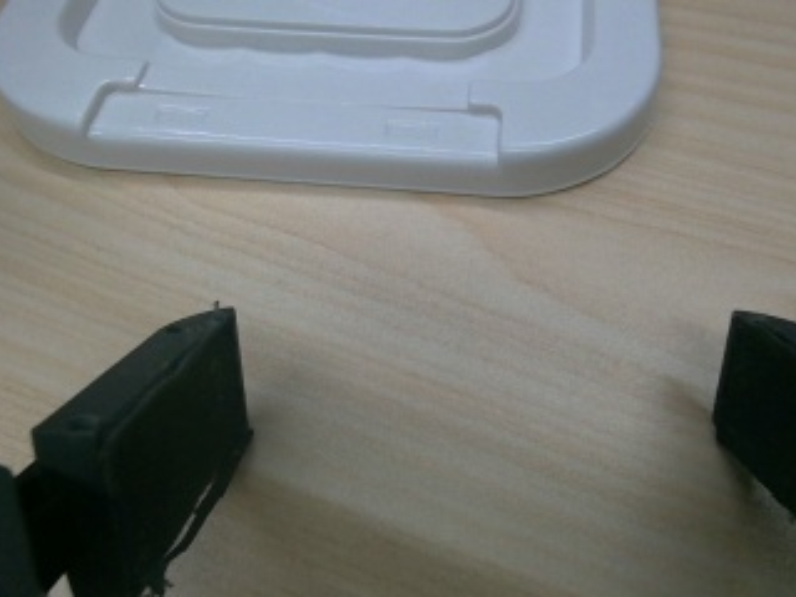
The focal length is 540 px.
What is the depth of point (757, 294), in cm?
11.2
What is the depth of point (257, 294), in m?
0.11
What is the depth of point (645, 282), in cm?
11.4
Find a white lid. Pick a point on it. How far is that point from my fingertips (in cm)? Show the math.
Where the fingertips would meet: at (472, 329), depth: about 11.2 cm
White lid: at (461, 95), depth: about 13.0 cm
Ahead = object depth - fingertip depth = 13.0 - 11.2 = 1.8 cm
Right of the fingertips: about -0.1 cm
Down from the fingertips: about -5.5 cm
Total distance = sqrt(ahead^2 + right^2 + down^2) = sqrt(1.8^2 + (-0.1)^2 + (-5.5)^2) = 5.8 cm
